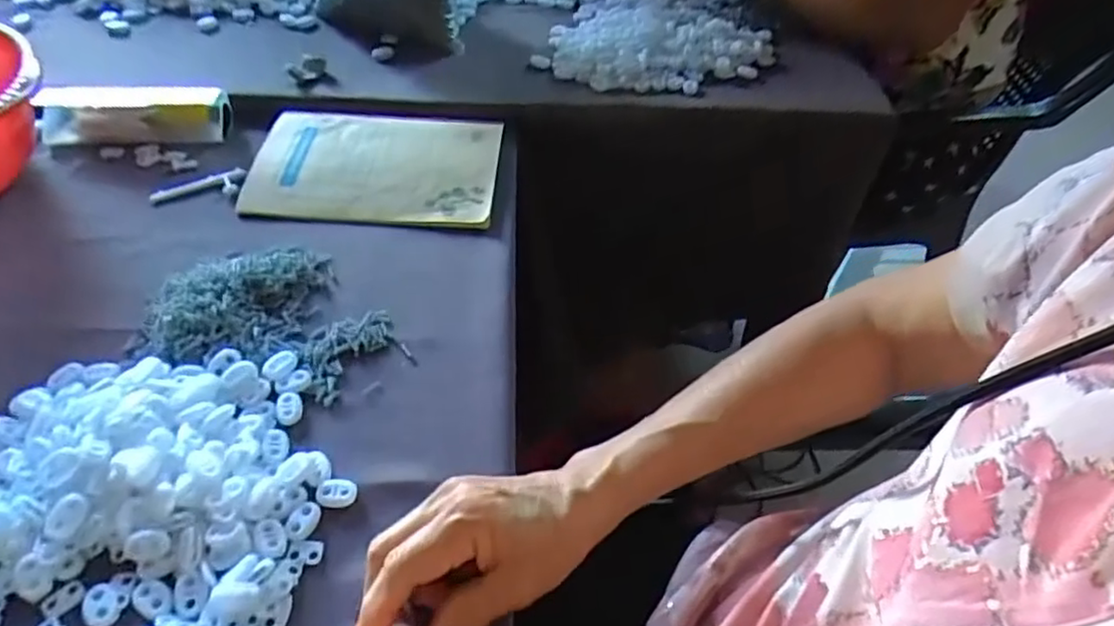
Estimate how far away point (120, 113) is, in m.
0.568
